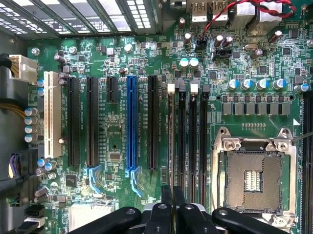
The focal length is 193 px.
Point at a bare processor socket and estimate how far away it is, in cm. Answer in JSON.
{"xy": [251, 177], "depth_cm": 18.3}
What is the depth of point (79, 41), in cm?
19.9
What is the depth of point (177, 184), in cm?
18.9
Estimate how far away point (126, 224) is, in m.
0.085
